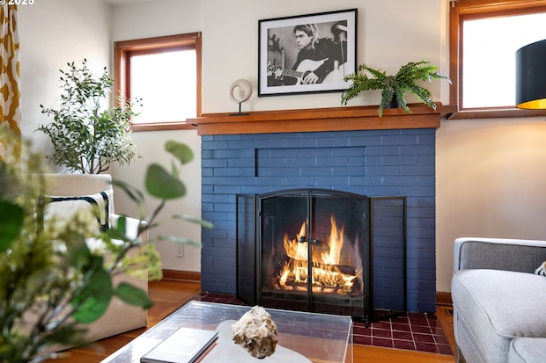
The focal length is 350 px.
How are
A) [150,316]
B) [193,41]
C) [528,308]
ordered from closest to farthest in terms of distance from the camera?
1. [528,308]
2. [150,316]
3. [193,41]

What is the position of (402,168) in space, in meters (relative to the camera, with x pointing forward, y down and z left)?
(2.35, -0.09, -0.88)

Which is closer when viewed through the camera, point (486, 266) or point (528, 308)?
point (528, 308)

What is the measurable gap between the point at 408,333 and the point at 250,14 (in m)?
2.47

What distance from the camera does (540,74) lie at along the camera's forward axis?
67.5 inches

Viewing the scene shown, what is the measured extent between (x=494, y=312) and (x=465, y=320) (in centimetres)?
31

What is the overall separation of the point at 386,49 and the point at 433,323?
1844 mm

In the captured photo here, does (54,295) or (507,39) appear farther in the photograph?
(507,39)

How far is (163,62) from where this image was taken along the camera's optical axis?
3.23 meters

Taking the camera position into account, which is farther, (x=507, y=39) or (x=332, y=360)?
(x=507, y=39)

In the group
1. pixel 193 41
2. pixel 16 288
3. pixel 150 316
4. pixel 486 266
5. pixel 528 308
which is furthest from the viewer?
pixel 193 41

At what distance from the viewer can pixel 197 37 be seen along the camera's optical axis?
305cm

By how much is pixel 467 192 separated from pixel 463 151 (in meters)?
0.29

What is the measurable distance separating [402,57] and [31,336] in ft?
8.46

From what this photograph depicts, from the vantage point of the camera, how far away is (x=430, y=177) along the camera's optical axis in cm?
231

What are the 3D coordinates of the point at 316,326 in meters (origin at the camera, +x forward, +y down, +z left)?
(1.42, 0.59, -0.18)

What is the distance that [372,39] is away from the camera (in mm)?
2458

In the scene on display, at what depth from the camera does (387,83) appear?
2273 millimetres

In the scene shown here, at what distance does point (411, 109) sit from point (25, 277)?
2.35 m

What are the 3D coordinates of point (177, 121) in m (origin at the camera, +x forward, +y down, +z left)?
(3.14, -0.54, 0.86)

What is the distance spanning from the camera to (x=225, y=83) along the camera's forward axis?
8.98ft

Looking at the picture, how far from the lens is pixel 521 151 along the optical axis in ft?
7.83

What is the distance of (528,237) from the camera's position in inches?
94.0
